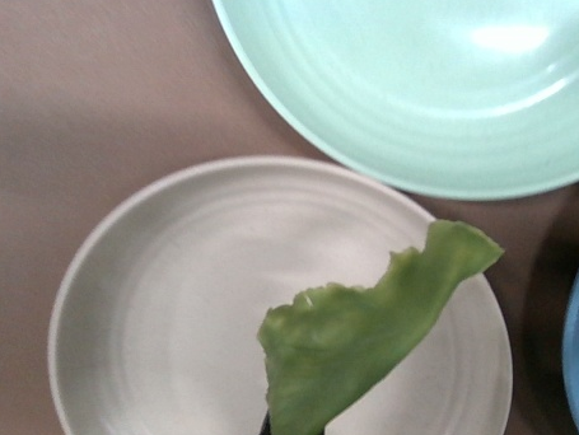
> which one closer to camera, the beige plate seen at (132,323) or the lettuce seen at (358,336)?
Pretty sure it's the lettuce.
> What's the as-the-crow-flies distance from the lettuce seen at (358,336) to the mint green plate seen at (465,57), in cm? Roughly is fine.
About 12 centimetres, straight-line.
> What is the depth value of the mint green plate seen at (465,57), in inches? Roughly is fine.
About 7 inches from the camera.
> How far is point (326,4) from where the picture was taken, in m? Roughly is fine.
Depth: 0.19 metres.
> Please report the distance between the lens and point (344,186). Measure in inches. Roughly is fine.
I'd estimate 8 inches.
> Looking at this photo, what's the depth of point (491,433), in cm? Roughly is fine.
Roughly 20 centimetres.
